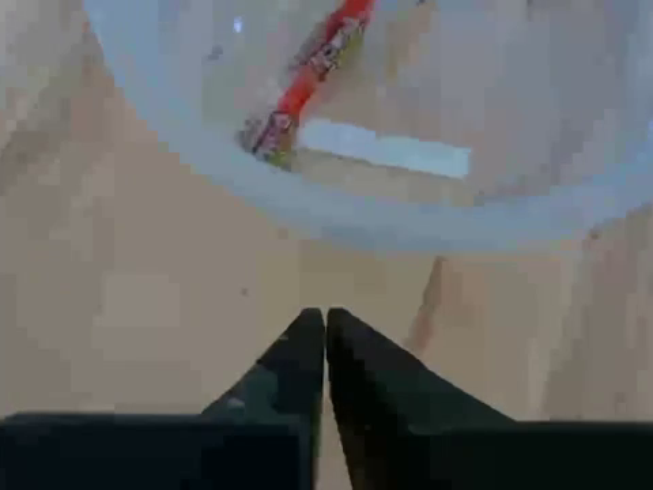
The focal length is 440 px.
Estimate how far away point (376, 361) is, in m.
0.072
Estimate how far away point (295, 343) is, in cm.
8.0
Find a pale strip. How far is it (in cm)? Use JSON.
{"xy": [384, 147], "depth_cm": 16.9}
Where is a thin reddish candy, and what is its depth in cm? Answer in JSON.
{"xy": [306, 75], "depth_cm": 18.0}
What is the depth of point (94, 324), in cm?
15.4
